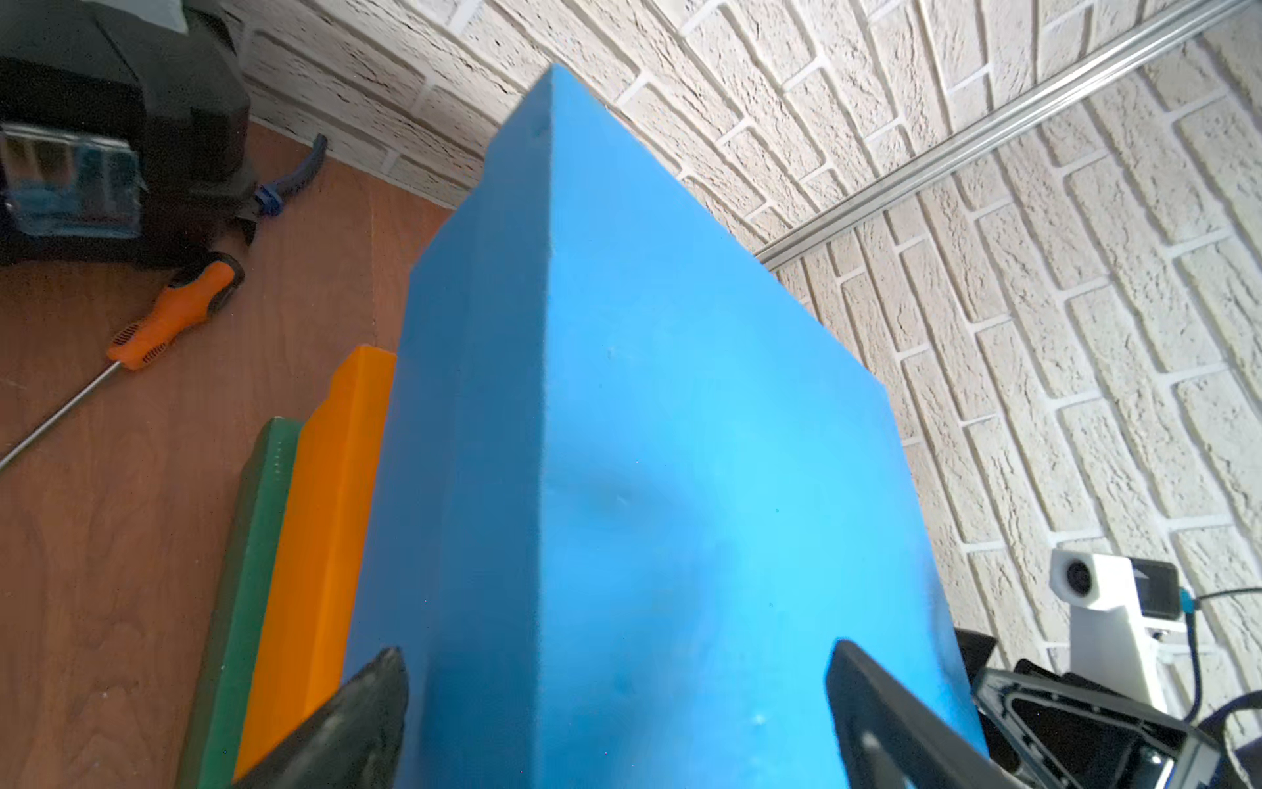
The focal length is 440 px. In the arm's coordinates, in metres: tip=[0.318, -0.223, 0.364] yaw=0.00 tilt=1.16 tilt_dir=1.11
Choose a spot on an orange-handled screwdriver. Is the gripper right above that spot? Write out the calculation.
Orange-handled screwdriver: pixel (175, 313)
Where the gripper would land: (265, 654)
Offset right in the image ≈ -0.121 m
Offset up in the image ≈ 0.198 m
Image right, in the arm's axes = (cos(yaw), sin(yaw)) = (cos(0.00), sin(0.00)) = (1.000, 0.000)
Image up, in the arm's axes = (-sin(yaw), cos(yaw)) = (0.000, 1.000)
Move = offset right · image right + offset up · image up = -0.121 · (1.000, 0.000) + 0.198 · (0.000, 1.000) = (-0.121, 0.198) m
New position = tip + move = (0.318, -0.223) + (-0.121, 0.198) = (0.197, -0.025) m
Length of the move = √((-0.121)² + 0.198²) = 0.232 m
Lined up (within 0.02 m)? 0.232 ≥ 0.02, so no
